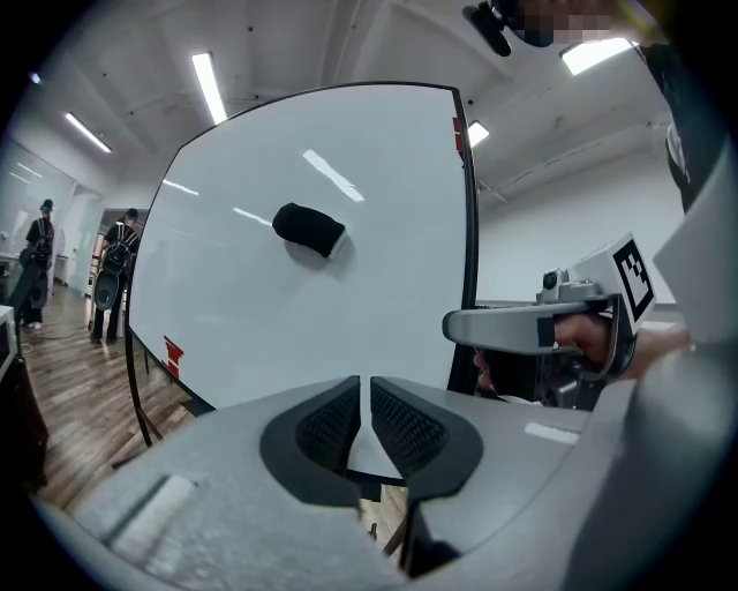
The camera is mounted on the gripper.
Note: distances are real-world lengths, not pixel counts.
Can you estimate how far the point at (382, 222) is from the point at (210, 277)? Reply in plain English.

The distance separating the point at (210, 277) and the point at (382, 222) is roughly 37.7 centimeters.

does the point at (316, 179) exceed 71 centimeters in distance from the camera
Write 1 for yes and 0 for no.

0

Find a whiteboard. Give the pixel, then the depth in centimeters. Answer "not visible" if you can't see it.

(290, 336), 26.1 centimeters

